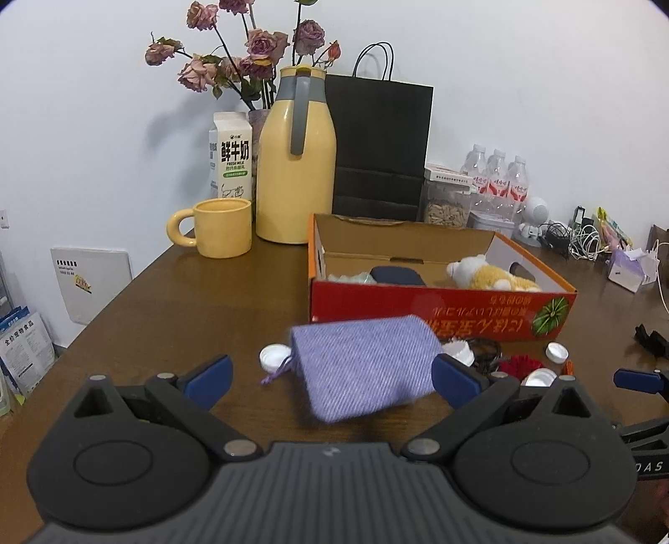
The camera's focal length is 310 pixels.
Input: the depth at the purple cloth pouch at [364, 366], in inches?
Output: I'd estimate 7.4 inches.
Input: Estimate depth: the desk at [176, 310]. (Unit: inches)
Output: The camera is 13.0 inches from the desk at [176, 310].
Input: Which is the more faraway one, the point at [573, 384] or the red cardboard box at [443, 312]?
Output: The red cardboard box at [443, 312] lies farther out.
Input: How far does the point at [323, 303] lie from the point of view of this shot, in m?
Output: About 0.278 metres.
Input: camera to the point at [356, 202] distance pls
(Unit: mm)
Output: The point at [356, 202] sits about 645 millimetres away.
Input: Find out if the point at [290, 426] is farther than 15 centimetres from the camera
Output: Yes
